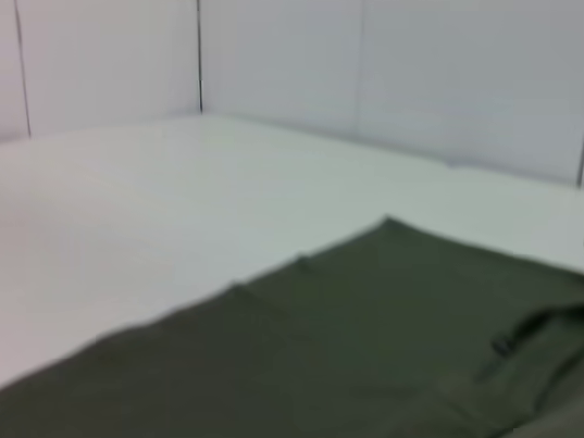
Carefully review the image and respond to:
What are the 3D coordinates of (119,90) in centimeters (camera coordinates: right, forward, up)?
(-31.7, 122.0, 23.6)

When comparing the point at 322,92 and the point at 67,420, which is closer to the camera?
the point at 67,420

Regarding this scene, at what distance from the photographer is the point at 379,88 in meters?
1.113

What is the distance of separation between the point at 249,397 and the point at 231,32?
101.7cm

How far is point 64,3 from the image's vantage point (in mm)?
1105

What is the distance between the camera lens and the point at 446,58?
3.353ft

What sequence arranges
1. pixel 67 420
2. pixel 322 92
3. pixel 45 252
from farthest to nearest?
pixel 322 92 > pixel 45 252 > pixel 67 420

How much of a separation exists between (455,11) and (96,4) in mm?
607

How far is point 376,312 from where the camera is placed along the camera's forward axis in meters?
0.543

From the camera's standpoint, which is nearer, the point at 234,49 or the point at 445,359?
the point at 445,359

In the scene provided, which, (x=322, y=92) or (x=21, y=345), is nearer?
(x=21, y=345)

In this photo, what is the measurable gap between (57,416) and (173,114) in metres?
0.995

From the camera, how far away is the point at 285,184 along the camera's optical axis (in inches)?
35.72

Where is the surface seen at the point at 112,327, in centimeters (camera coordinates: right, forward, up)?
(-13.7, 51.3, -8.3)

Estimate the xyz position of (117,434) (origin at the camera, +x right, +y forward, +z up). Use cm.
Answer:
(-10.1, 39.0, -12.5)

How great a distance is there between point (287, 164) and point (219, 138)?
21.3cm

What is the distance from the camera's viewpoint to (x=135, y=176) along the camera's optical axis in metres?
0.924

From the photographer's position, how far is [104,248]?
2.191 ft

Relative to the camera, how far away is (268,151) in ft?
3.568

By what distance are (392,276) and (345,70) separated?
2.059 ft

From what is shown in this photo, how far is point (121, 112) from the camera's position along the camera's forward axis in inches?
48.55

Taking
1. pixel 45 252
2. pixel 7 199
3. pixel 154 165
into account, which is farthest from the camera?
pixel 154 165

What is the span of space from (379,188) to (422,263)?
287 mm
